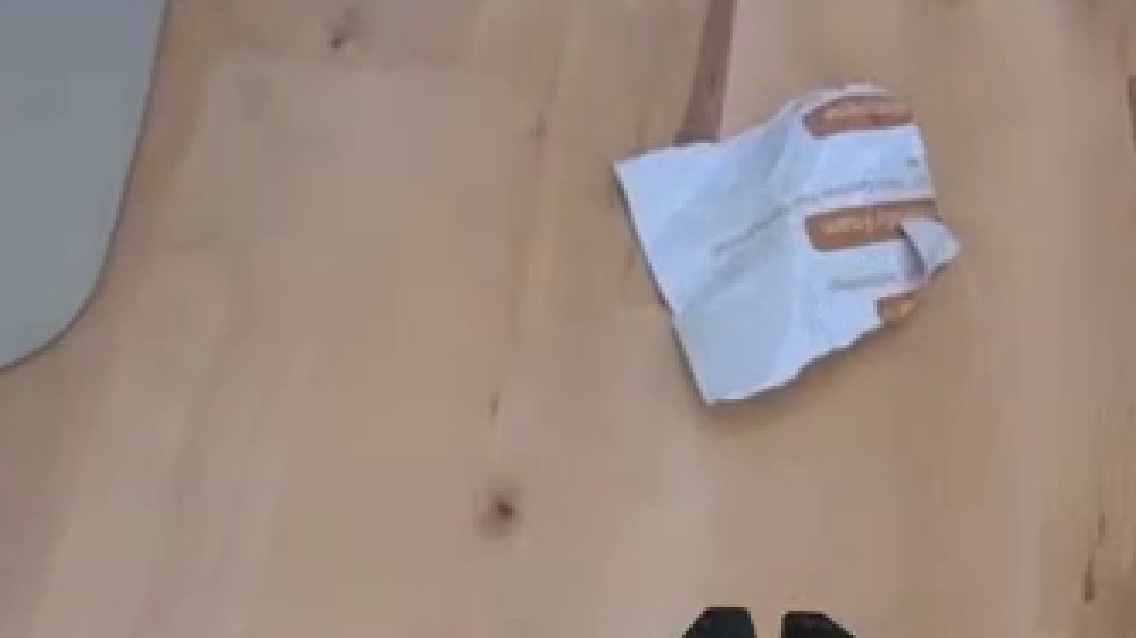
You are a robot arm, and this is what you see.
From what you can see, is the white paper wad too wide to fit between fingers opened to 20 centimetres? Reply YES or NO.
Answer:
NO.
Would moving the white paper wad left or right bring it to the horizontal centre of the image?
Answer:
left
